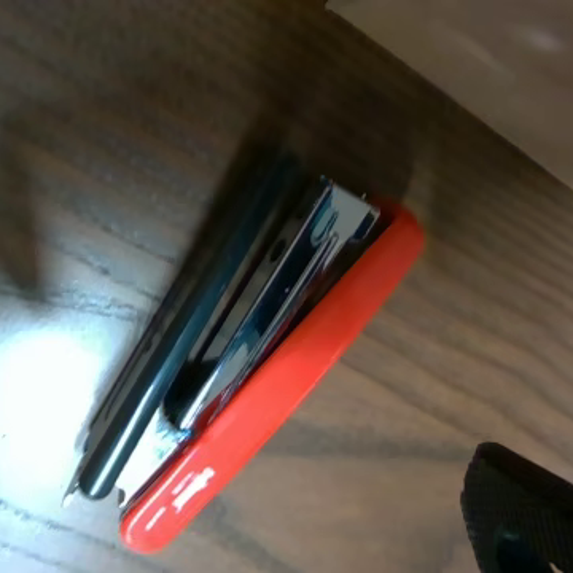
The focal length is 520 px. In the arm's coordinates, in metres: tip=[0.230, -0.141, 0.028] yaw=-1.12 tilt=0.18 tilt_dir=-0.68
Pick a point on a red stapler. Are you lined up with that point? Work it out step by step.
Red stapler: at (261, 319)
Where the gripper would land: (196, 398)
Error right in the image ~ 0.014 m
Error up in the image ~ 0.019 m
Image right, in the arm's axes = (cos(yaw), sin(yaw)) = (cos(-1.12), sin(-1.12)) = (0.436, -0.900)
Image up, in the arm's axes = (-sin(yaw), cos(yaw)) = (0.900, 0.436)
Move = error right * image right + error up * image up = 0.014 * (0.436, -0.900) + 0.019 * (0.900, 0.436) = (0.023, -0.004) m
New position = tip + move = (0.230, -0.141) + (0.023, -0.004) = (0.253, -0.145) m
Distance to move = sqrt(0.023**2 + (-0.004)**2) = 0.023 m
Lined up (within 0.02 m)? 0.023 >= 0.02, so no
